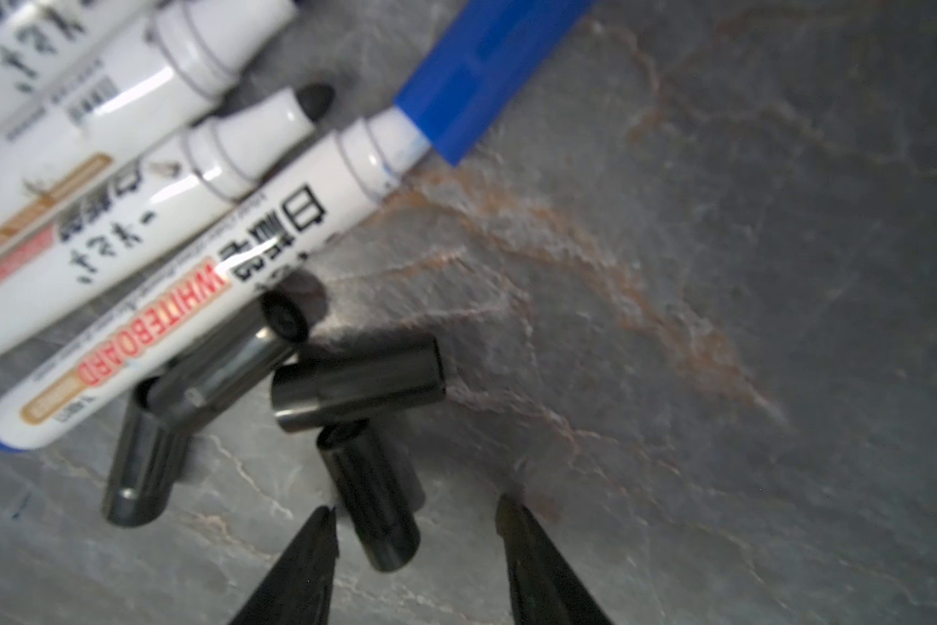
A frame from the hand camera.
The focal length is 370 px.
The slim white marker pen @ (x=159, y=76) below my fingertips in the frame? no
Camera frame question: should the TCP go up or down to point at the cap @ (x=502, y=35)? up
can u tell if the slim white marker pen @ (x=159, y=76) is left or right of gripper left
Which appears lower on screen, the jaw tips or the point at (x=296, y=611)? the point at (x=296, y=611)
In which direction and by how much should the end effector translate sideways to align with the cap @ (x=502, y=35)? right: 0.5 inches
